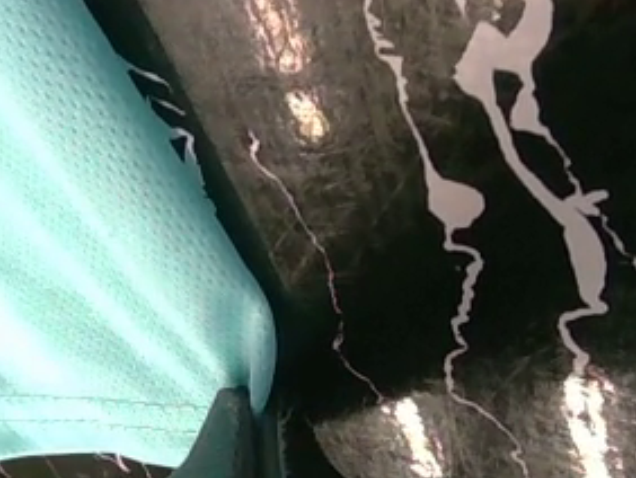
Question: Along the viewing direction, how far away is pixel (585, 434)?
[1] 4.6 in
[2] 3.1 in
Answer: 1

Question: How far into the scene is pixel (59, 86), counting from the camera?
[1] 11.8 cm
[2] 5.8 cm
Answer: 1

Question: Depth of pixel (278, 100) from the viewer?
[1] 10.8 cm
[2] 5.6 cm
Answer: 1

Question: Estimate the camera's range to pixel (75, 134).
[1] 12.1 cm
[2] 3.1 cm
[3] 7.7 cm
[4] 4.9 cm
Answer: 1

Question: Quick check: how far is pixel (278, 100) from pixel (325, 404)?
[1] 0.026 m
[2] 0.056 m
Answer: 2

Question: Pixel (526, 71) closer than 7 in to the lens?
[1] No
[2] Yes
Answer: 2

